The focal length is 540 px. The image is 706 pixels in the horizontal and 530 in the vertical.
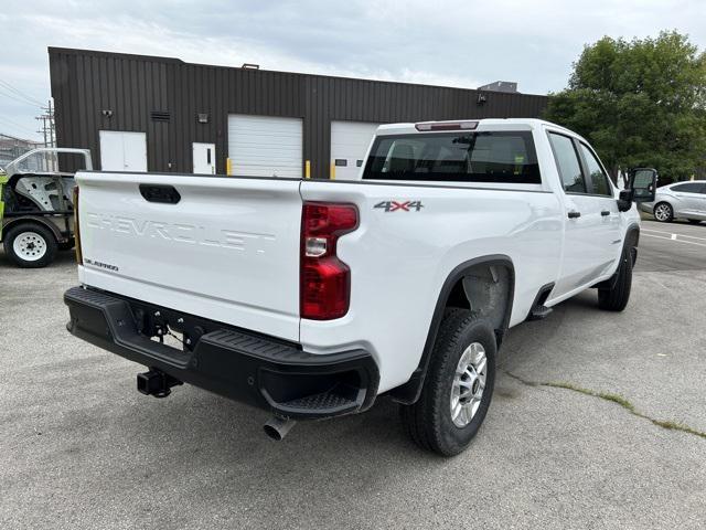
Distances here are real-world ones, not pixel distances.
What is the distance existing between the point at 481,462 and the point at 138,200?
2.24m

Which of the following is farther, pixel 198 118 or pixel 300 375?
pixel 198 118

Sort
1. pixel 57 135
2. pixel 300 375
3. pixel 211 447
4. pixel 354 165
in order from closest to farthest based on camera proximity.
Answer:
1. pixel 300 375
2. pixel 211 447
3. pixel 57 135
4. pixel 354 165

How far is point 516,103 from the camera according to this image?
82.2 ft

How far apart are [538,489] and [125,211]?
8.16ft

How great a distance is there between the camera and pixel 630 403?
145 inches

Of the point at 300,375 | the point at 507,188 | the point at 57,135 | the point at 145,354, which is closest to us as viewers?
the point at 300,375

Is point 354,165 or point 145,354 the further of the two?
point 354,165

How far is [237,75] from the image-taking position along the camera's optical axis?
67.4 feet

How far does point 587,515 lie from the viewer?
97.5 inches

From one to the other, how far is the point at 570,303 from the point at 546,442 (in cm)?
382

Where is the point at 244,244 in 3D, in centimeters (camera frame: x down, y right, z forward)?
(-8, -45, 224)

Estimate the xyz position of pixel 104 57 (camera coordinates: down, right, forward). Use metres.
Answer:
(-7.20, -8.66, 18.89)

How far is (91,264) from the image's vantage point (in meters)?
3.05

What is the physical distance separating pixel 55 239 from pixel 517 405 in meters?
7.08

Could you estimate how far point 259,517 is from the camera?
7.93 ft

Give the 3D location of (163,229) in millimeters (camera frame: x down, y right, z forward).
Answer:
(-170, -896, 2570)

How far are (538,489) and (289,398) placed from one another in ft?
4.61

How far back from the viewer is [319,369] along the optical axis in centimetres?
205

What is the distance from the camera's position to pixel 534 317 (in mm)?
3893

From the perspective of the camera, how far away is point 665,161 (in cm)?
2169

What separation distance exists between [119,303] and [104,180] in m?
0.64

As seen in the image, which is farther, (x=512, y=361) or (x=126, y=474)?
(x=512, y=361)
